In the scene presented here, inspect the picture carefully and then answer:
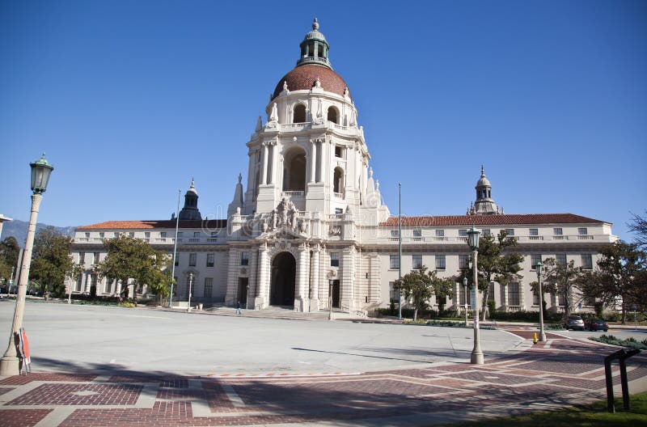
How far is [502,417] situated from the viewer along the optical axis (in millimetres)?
9773

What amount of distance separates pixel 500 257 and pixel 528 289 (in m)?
11.0

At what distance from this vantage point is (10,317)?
103 feet

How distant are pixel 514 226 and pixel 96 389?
6154cm

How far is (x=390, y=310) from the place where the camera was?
6172 cm

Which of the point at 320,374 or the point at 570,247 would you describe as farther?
the point at 570,247

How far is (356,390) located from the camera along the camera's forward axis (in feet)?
40.9

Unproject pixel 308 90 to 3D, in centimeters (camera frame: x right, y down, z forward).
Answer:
(-240, -1981, 7300)

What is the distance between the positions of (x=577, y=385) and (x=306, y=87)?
66.1 metres

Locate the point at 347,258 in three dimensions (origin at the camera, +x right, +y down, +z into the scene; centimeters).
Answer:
(333, 626, 6334)

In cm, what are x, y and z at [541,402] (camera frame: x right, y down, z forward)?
(547, 474, 1141)

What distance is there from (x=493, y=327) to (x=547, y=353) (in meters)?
20.4

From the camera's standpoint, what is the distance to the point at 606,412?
33.3 feet

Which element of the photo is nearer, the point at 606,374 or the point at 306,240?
the point at 606,374

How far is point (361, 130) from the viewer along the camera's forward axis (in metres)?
76.1

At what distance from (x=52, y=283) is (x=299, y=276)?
1458 inches

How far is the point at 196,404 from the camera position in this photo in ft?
34.0

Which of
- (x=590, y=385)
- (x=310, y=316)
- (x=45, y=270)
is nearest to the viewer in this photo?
(x=590, y=385)

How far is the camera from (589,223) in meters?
61.6

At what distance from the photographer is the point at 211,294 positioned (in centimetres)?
7112

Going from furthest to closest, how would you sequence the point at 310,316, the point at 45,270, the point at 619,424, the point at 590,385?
the point at 45,270, the point at 310,316, the point at 590,385, the point at 619,424

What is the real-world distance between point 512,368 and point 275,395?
32.3ft

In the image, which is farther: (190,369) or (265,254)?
(265,254)
